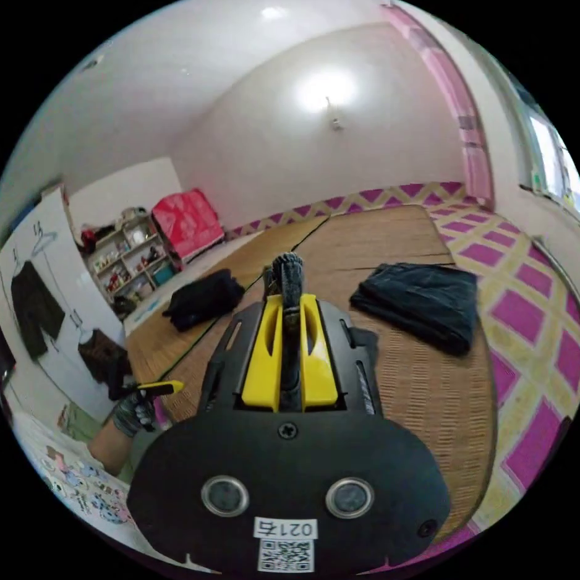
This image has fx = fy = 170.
Looking through the camera, pixel (166, 277) is about 2.55 m away.
Pixel (307, 248) appears at a camera distance of 1.19 m.
Along the camera's viewing axis, pixel (308, 234) is 1.49 m out.
For pixel (372, 218) versus pixel (357, 299), closer to the camera is pixel (357, 299).
The camera sees pixel (323, 248) at a depth of 1.11 m.
